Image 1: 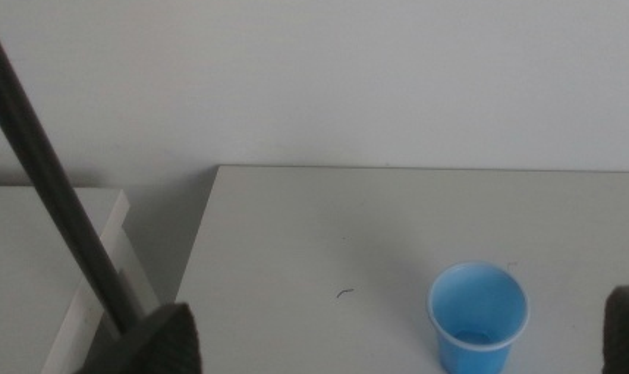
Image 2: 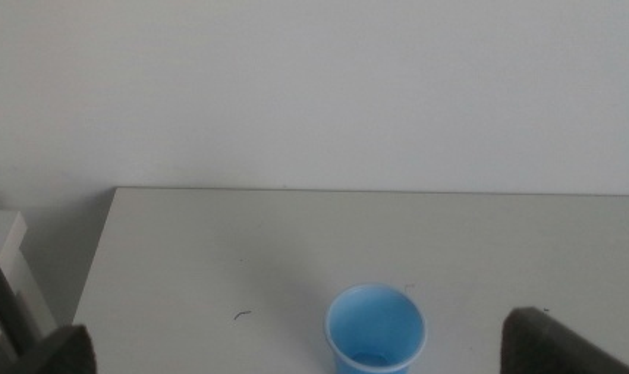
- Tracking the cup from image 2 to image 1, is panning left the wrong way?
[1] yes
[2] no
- [1]
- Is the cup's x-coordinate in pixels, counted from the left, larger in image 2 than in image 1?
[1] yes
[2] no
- [2]
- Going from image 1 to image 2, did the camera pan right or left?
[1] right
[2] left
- [1]
